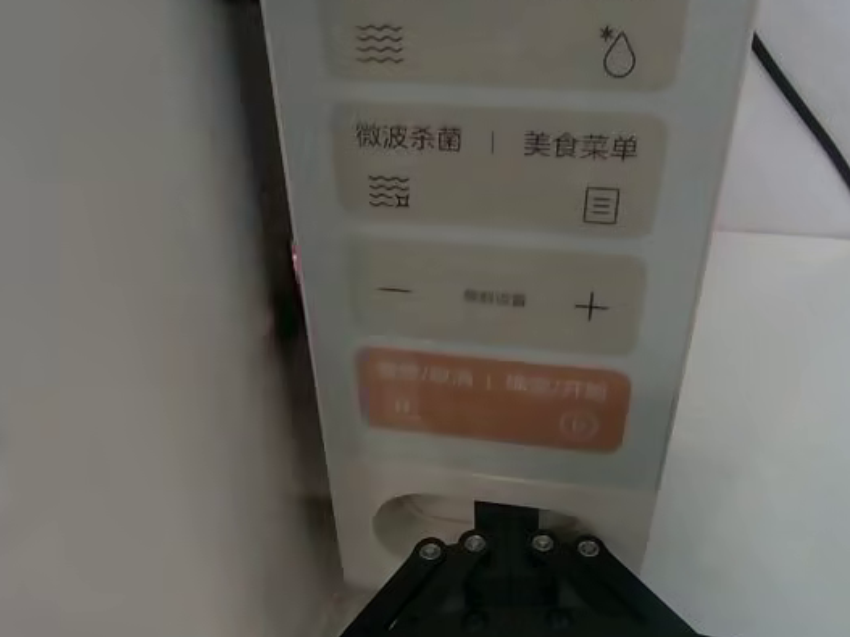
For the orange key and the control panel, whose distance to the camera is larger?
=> the orange key
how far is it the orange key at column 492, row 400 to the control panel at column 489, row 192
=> 4.8 cm
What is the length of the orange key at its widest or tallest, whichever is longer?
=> 5.8 cm
